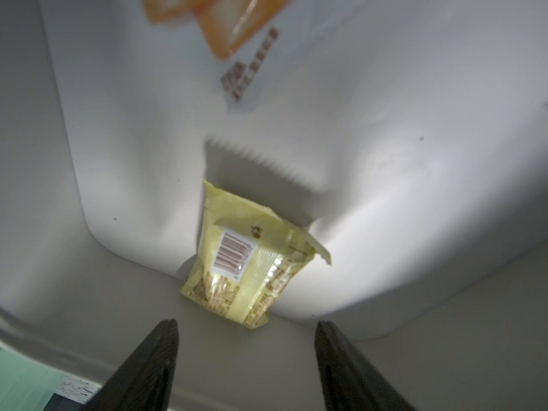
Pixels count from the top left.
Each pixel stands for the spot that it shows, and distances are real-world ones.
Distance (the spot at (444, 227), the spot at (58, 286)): 0.17 m.
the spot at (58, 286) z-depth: 0.10 m.
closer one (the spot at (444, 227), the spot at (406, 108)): The spot at (406, 108).
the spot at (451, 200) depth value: 0.09 m.
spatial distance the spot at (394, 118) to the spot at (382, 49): 0.02 m.
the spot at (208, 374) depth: 0.11 m.
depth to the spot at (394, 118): 0.07 m.
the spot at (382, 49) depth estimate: 0.06 m.
